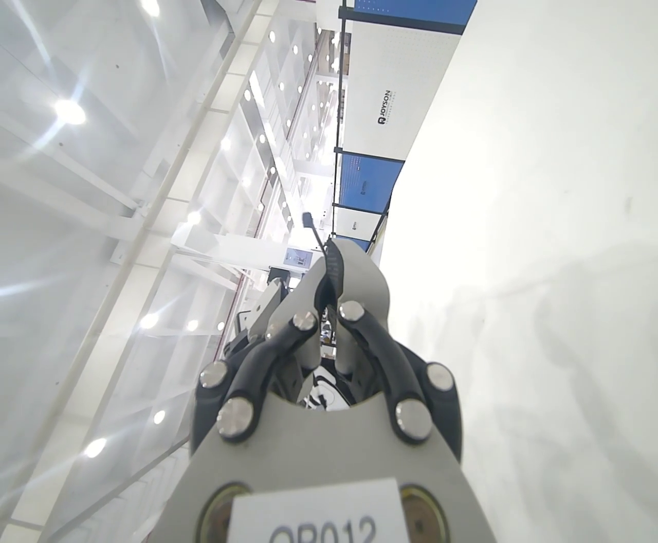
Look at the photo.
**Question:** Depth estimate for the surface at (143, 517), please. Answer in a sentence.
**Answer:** The camera is 11.2 ft from the surface at (143, 517).

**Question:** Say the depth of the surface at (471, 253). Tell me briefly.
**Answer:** Depth: 0.7 ft.

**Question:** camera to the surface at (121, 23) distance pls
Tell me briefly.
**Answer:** Roughly 8.7 ft from the viewpoint.

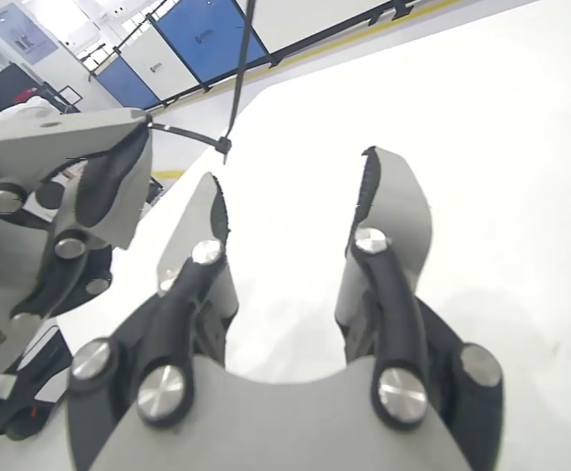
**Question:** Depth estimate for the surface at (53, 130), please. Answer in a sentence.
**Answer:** The camera is 0.3 ft from the surface at (53, 130).

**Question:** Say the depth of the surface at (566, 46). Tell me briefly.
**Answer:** Depth: 0.8 ft.

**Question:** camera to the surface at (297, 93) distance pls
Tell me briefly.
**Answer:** Roughly 1.7 ft from the viewpoint.

